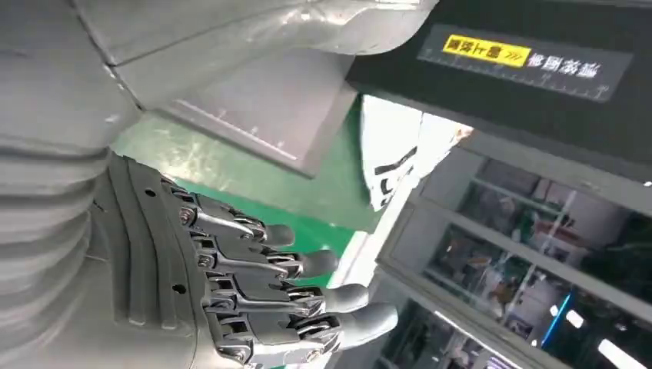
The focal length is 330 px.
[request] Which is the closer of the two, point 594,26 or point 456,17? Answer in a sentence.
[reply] The closer one is point 594,26.
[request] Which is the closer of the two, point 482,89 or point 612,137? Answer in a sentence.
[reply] The closer one is point 612,137.
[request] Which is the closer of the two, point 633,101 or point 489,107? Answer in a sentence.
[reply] The closer one is point 633,101.
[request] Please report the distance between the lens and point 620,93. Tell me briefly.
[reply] Approximately 12 inches.
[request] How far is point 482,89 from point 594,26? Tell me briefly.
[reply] 4 inches
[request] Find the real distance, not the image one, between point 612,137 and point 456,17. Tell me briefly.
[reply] ~9 inches
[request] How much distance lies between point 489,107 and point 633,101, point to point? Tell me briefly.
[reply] 5 inches or so.
